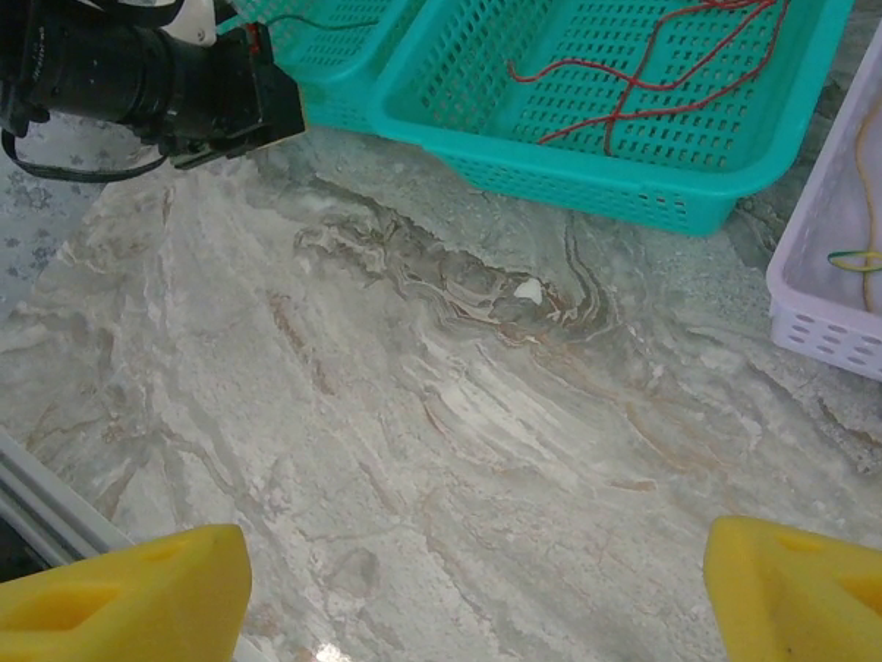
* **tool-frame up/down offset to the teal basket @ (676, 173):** 0.022 metres up
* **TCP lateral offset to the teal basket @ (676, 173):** 0.102 metres to the right
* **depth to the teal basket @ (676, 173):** 0.283 metres
